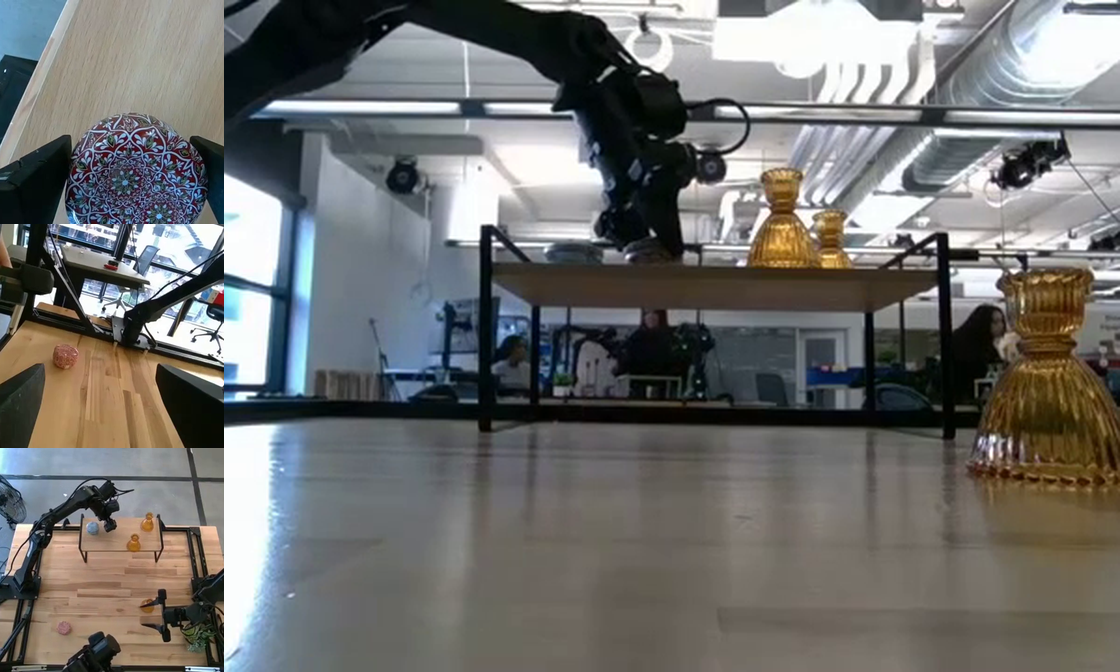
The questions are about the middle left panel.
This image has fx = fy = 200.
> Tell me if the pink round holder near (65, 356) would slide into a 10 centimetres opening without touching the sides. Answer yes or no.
yes
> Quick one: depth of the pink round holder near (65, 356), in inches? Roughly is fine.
Roughly 19 inches.
